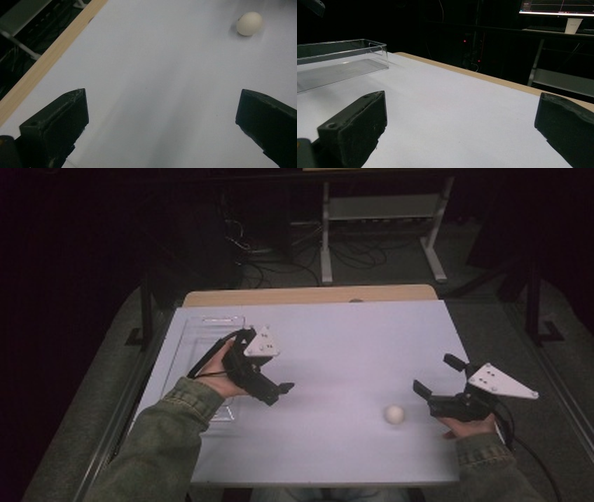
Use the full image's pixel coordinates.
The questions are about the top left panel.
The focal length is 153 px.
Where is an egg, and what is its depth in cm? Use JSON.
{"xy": [249, 23], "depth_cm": 25.9}
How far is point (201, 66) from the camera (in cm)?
28.0
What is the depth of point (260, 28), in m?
0.29
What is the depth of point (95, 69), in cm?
33.4
